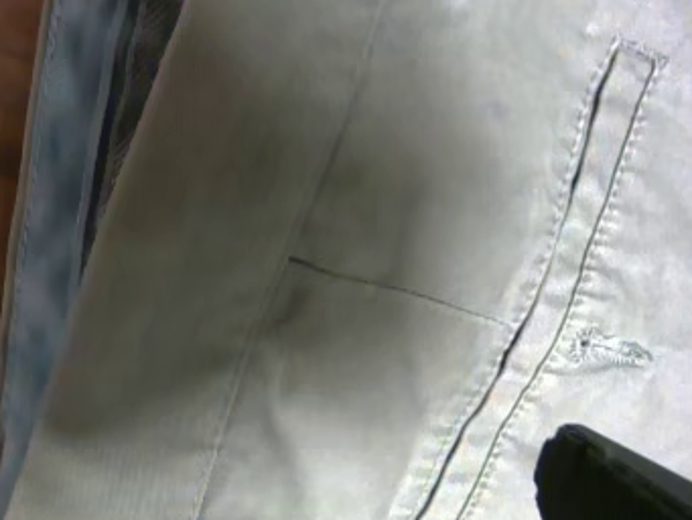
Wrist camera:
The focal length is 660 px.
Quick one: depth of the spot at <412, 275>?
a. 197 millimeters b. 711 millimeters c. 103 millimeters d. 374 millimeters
a. 197 millimeters
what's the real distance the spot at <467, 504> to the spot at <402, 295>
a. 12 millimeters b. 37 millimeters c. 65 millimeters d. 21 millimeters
c. 65 millimeters
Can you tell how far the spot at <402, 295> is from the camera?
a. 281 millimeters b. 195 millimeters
b. 195 millimeters
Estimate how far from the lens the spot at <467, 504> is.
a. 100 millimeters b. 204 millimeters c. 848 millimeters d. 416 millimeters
b. 204 millimeters
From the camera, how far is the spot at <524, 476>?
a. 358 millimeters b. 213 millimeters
b. 213 millimeters
